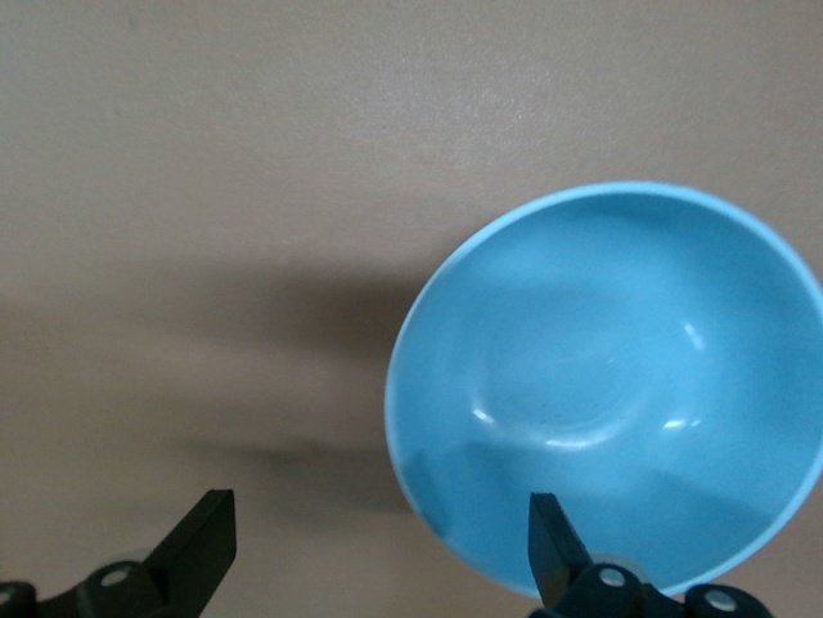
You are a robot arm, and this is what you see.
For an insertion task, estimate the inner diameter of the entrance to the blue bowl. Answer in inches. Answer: 5.0
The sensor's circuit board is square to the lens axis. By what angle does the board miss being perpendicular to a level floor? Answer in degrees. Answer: 78
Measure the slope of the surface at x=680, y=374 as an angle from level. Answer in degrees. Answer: 30
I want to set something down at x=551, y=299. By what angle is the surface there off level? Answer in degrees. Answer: 18
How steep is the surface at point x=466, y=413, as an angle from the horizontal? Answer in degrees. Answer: 42
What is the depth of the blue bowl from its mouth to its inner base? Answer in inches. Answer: 1.9
